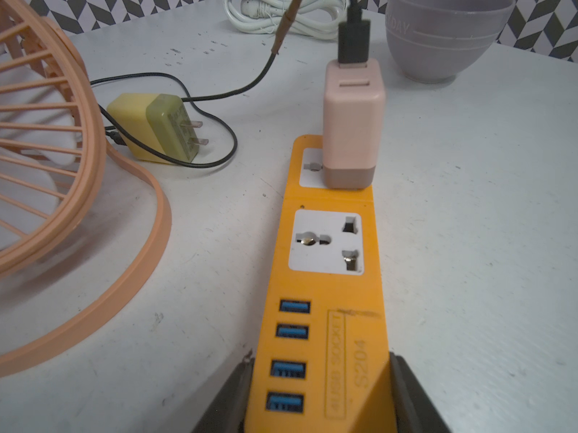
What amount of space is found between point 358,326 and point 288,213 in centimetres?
6.3

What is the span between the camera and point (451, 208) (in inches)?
6.84

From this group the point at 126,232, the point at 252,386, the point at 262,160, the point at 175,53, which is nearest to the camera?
the point at 252,386

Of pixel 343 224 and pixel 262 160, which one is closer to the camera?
pixel 343 224

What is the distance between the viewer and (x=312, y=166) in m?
0.162

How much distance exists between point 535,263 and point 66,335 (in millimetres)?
265

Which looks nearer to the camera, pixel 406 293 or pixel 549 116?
pixel 406 293

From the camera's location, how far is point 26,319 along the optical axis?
0.131 meters

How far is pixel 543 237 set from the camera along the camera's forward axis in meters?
0.160

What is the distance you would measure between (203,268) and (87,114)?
9.7 centimetres

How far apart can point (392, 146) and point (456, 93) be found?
4.99 inches

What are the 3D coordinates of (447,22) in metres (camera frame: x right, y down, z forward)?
(0.139, -0.160, 0.219)

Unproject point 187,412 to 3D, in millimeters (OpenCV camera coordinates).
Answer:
(-45, 82, 105)

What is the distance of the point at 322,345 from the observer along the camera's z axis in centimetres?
9.5

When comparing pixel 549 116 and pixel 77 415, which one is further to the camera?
pixel 549 116

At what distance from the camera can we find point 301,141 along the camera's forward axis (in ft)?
0.575

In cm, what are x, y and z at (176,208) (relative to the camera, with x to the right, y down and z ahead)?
(-8.2, -0.5, 17.4)

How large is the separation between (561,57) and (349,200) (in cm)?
50.7

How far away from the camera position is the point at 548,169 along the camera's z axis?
0.199 metres

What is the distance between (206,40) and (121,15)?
22.0 centimetres

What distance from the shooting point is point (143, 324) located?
12.9 centimetres

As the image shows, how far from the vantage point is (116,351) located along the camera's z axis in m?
0.121

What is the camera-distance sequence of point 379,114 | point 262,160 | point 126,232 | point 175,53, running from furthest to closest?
point 175,53 > point 262,160 > point 126,232 > point 379,114
